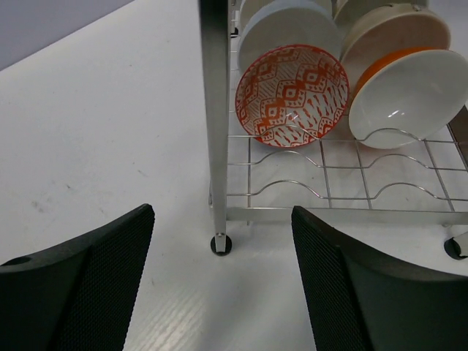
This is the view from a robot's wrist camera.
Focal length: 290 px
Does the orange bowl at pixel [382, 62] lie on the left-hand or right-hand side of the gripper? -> right
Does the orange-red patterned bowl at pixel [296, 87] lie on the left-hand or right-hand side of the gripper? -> right
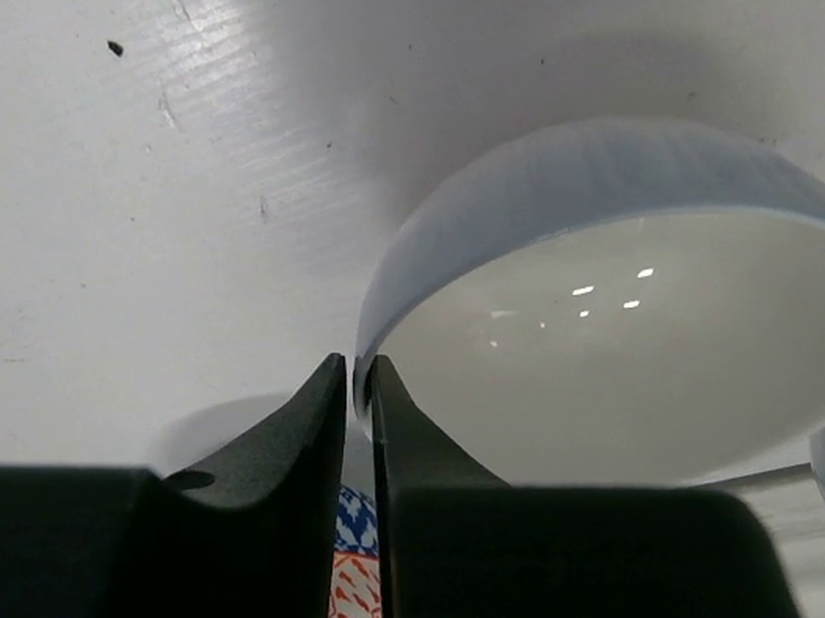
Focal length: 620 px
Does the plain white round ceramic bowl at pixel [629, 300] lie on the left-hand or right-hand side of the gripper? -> right
